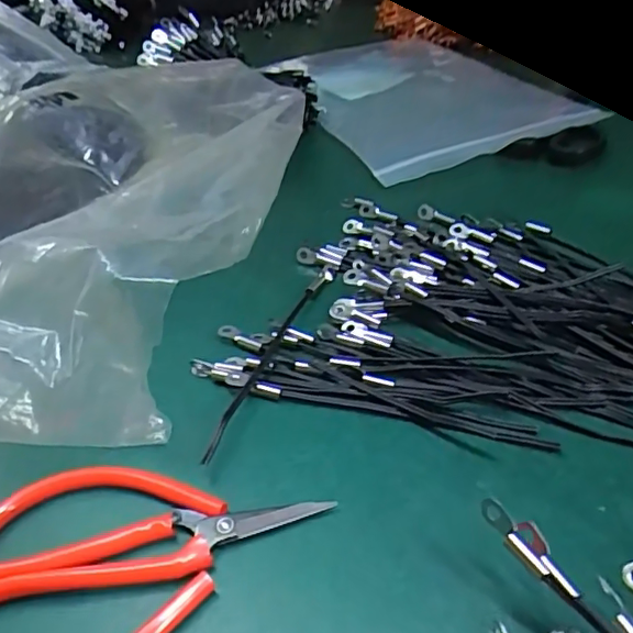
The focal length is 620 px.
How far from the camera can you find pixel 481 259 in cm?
28.7

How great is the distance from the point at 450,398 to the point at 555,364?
0.044m

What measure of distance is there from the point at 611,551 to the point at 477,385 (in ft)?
0.238

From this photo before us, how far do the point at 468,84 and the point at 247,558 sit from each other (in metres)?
0.417

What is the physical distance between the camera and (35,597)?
0.190 meters

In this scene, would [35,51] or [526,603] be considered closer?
[526,603]

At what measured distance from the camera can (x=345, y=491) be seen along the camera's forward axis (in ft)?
0.686

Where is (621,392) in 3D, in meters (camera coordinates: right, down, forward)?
(0.112, 0.028, 0.227)

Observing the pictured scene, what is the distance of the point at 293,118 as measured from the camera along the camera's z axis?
364 mm

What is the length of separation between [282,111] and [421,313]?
0.560 ft

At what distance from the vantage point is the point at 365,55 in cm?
51.7

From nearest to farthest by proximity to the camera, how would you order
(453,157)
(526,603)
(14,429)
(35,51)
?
(526,603) < (14,429) < (453,157) < (35,51)

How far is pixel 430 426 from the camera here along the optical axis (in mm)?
228

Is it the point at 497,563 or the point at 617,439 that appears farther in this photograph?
the point at 617,439

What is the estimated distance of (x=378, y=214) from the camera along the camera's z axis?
0.337m

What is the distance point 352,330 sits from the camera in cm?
26.7

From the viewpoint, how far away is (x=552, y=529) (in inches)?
7.59

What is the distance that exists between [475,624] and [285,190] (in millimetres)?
250

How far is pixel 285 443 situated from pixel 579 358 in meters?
0.118

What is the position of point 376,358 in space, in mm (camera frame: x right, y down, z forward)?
(24, 17, 250)

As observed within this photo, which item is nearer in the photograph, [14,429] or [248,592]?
[248,592]

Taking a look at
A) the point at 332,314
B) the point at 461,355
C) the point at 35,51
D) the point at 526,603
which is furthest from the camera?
the point at 35,51

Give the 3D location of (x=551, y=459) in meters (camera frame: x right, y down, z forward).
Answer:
(0.081, 0.049, 0.212)
